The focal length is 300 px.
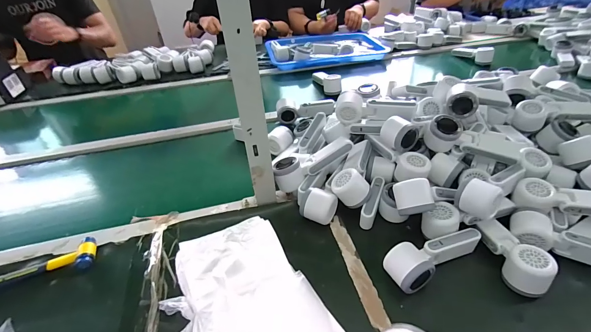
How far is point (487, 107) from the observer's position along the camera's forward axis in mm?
669

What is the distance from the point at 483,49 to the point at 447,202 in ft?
2.98

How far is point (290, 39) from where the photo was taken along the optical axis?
136.5 centimetres

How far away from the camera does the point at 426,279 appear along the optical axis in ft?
1.46

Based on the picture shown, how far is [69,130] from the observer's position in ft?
5.57

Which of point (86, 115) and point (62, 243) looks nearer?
point (62, 243)

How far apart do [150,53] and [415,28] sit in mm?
1126

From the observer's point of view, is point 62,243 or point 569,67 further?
point 569,67

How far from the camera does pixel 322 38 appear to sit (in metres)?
1.40

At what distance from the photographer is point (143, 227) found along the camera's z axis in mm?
593

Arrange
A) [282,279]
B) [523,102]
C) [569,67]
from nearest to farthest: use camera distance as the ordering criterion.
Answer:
[282,279] → [523,102] → [569,67]

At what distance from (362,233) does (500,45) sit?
135.0cm

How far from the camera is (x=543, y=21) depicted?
1.31 meters

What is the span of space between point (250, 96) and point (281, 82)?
2.633 ft

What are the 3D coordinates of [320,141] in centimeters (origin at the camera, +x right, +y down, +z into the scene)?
(5.8, -5.6, 69.7)

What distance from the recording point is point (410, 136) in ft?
1.87

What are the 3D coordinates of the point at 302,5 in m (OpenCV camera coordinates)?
(0.036, -0.853, 1.591)

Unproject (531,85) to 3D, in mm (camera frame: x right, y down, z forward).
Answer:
(563, -193, 705)

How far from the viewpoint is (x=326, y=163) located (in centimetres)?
59.2

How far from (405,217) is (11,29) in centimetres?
179.9

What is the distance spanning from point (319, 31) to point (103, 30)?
972 mm

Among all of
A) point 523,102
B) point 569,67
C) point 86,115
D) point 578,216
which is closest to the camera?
point 578,216

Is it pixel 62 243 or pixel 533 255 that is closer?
pixel 533 255
